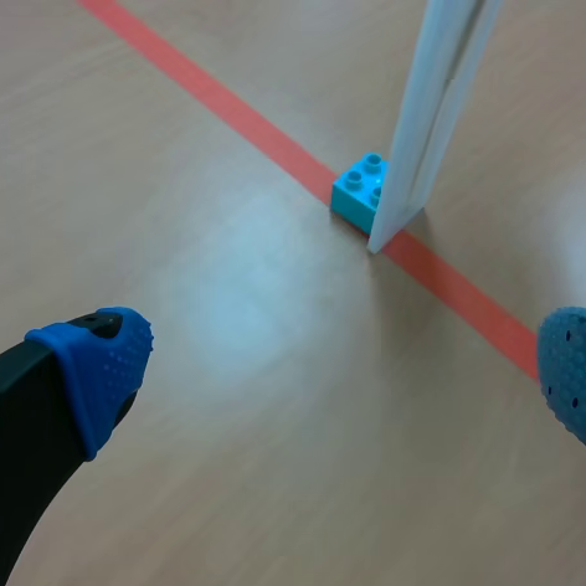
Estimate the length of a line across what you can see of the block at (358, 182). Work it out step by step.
True size ≈ 3.4 cm
Edges: (349, 221), (365, 155)
Apparent size = sqrt((365 - 349)^2 + (221 - 155)^2) = 68 px
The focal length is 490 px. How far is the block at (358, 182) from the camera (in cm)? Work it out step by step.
Depth = focal length * true size / apparent size = 490 * 3.4 / 68 = 24.5 cm
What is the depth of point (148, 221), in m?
0.248
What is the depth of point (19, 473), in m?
0.074
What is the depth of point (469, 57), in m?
0.184
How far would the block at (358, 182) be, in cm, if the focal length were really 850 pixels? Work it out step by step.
Depth = focal length * true size / apparent size = 850 * 3.4 / 68 = 42.5 cm
